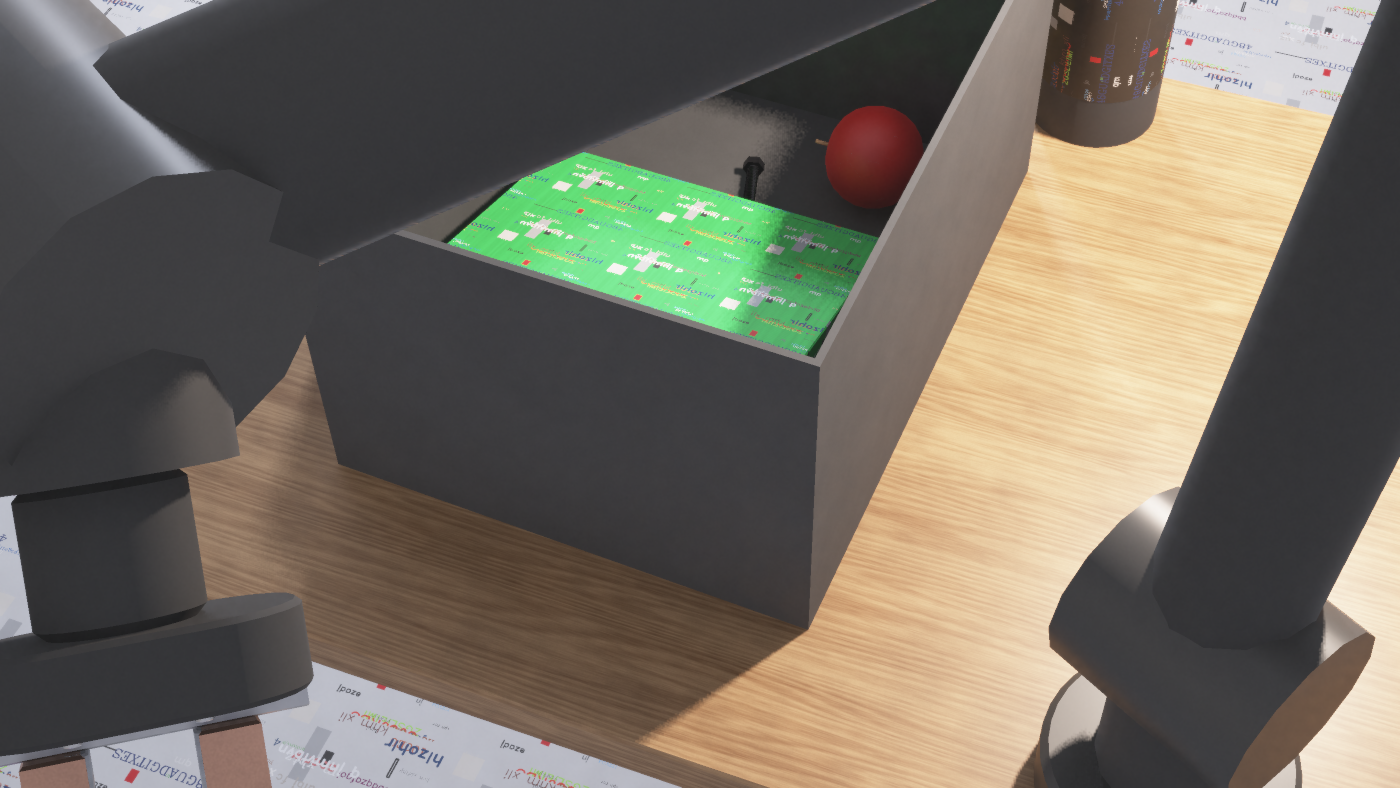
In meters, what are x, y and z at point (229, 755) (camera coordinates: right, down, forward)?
(-0.129, 0.099, 0.532)

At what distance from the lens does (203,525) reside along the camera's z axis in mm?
1127

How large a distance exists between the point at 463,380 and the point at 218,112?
0.544 metres

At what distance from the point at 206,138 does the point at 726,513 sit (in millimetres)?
562

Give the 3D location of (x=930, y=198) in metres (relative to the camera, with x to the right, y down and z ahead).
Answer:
(0.122, -0.103, 1.029)

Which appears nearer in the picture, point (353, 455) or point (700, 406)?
point (700, 406)

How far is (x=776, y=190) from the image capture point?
1296 millimetres

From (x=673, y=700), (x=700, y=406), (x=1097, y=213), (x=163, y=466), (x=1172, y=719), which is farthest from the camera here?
(x=1097, y=213)

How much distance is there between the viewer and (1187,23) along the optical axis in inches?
96.72

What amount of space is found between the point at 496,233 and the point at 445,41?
647 mm

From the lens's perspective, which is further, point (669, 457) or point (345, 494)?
point (345, 494)

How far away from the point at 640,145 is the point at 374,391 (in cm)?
33.0

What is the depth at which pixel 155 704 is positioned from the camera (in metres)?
0.509

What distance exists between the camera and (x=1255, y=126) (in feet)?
4.374

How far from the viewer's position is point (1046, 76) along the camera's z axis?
51.34 inches

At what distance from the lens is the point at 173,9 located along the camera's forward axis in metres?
2.512

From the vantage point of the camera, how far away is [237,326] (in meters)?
0.522
